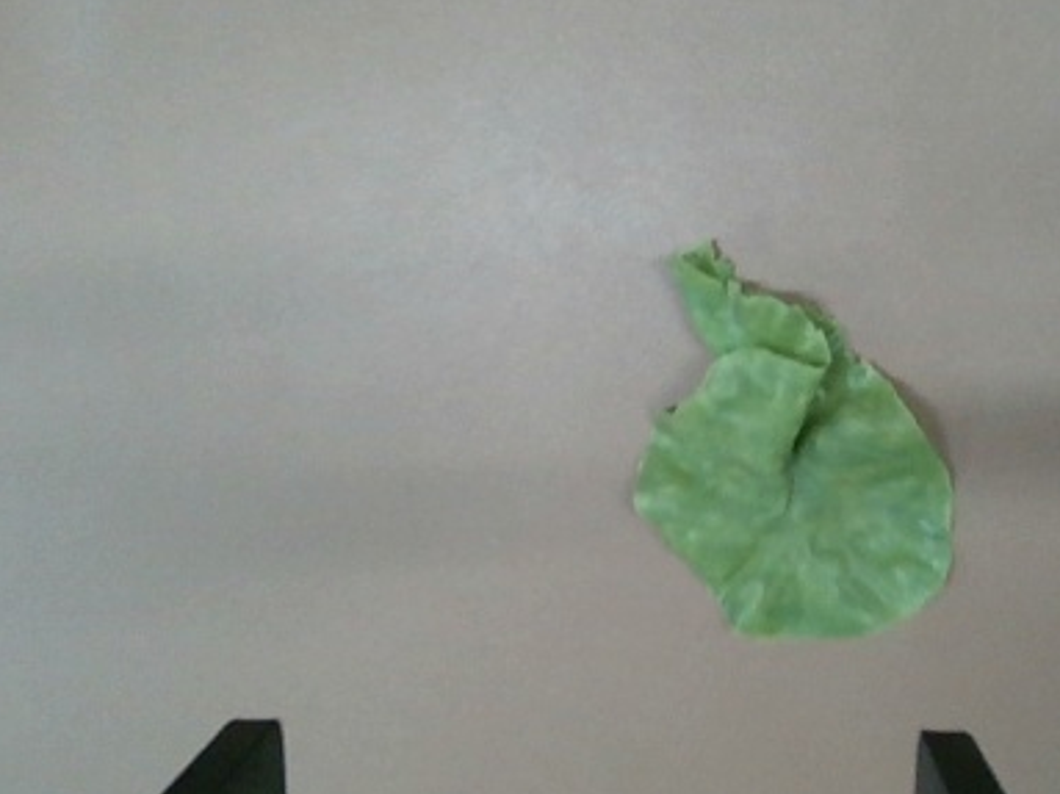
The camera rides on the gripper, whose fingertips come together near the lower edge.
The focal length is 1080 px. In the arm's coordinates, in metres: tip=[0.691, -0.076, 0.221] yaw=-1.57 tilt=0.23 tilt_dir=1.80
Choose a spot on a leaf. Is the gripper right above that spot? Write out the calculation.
Leaf: at (801, 491)
Where the gripper would land: (780, 467)
Error right in the image ~ 0.007 m
Error up in the image ~ -0.010 m
Image right, in the arm's axes = (cos(yaw), sin(yaw)) = (cos(-1.57), sin(-1.57)) = (0.001, -1.000)
Image up, in the arm's axes = (-sin(yaw), cos(yaw)) = (1.000, 0.001)
Move = error right * image right + error up * image up = 0.007 * (0.001, -1.000) + (-0.010) * (1.000, 0.001) = (-0.010, -0.007) m
Goal = tip + move = (0.691, -0.076) + (-0.010, -0.007) = (0.681, -0.083) m
Distance to move = sqrt((-0.010)**2 + (-0.007)**2) = 0.012 m
Lined up (within 0.02 m)? 0.012 < 0.02, so yes
